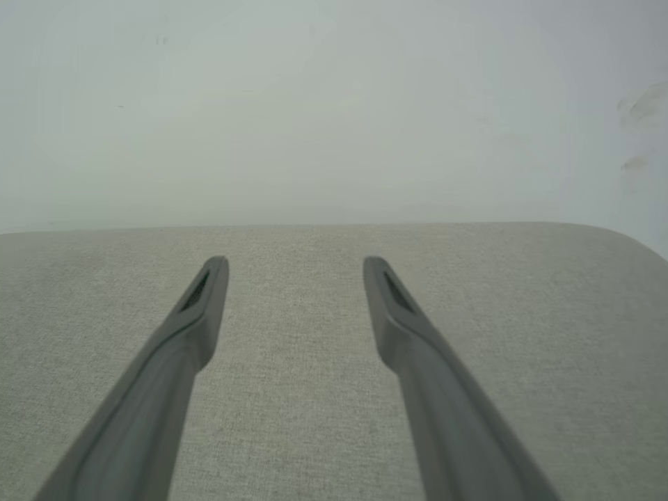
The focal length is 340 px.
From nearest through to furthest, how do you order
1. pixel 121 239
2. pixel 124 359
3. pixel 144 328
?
1. pixel 124 359
2. pixel 144 328
3. pixel 121 239

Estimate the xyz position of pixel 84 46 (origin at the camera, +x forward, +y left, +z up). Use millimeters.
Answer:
(492, 405, 334)

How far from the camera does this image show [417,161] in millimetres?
592

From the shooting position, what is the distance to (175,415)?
6.5cm

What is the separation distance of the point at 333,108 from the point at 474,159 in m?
0.25

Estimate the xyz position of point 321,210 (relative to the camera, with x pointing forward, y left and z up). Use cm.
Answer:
(64.2, 2.4, 7.6)

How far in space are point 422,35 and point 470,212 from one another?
0.30 meters

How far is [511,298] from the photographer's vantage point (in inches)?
13.41

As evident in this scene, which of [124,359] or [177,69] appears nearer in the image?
[124,359]

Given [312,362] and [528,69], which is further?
[528,69]

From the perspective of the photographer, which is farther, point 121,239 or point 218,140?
point 218,140

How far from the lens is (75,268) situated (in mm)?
389

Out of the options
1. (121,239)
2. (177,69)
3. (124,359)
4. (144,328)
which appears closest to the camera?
(124,359)

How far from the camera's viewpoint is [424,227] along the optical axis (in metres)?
0.46

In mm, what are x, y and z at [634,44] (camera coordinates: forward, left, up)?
(503, -425, 291)

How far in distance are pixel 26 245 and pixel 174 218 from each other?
0.25 m

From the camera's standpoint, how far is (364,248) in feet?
1.37

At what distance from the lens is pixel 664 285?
0.36 meters

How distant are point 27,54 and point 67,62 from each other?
7.5 cm

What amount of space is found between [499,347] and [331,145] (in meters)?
0.41

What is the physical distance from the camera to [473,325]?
1.016 ft

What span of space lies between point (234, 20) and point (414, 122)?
0.32 metres

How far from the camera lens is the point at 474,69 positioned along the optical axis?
518mm
